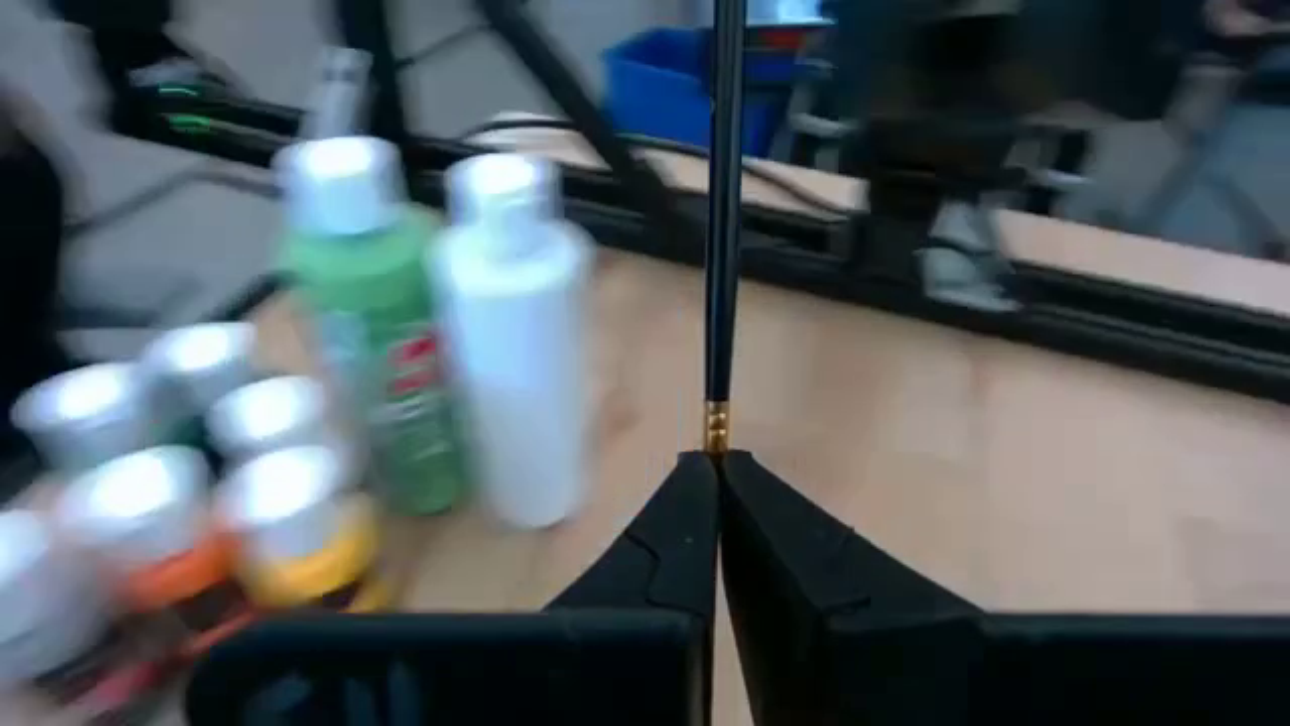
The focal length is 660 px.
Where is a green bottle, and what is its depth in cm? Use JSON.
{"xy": [359, 232], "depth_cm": 20.6}
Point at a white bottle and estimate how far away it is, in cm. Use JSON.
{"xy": [508, 261], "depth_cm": 20.5}
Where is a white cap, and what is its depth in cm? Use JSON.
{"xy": [337, 172], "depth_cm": 19.5}
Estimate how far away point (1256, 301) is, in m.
0.453
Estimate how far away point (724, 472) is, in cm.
9.6
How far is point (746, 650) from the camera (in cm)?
8.4
